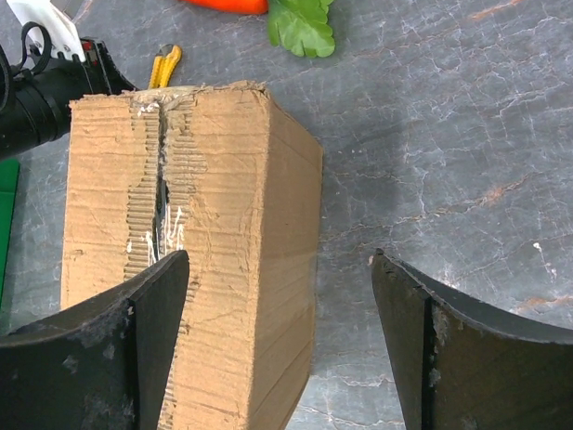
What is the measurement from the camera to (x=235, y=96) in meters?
0.217

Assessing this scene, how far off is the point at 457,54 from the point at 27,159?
22.63 inches

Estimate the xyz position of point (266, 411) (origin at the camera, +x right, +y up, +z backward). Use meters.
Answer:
(-0.013, -0.132, -0.241)

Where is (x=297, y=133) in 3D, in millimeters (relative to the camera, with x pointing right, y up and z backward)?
(8, 61, -273)

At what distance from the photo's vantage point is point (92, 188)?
0.249 meters

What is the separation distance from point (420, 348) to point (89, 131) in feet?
0.814

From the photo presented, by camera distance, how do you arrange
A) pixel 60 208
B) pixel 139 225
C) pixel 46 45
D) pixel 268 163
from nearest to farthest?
1. pixel 268 163
2. pixel 139 225
3. pixel 46 45
4. pixel 60 208

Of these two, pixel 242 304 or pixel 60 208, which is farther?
pixel 60 208

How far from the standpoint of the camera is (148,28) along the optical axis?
1.509ft

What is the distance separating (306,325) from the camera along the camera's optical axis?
0.343 m

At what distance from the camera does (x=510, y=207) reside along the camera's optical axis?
1.059 ft

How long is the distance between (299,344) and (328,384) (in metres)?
0.082

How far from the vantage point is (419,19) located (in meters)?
0.354

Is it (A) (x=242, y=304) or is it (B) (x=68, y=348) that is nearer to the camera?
(B) (x=68, y=348)

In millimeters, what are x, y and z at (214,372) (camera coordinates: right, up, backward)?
(-44, -96, -219)

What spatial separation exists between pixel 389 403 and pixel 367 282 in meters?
0.118

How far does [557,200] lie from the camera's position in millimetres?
312

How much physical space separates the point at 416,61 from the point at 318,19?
4.12 inches

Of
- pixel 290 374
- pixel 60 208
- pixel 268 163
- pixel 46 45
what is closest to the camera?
pixel 268 163

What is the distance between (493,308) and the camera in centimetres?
8.7

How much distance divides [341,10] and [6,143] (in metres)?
0.336

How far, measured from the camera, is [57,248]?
19.56 inches

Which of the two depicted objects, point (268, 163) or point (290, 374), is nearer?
point (268, 163)
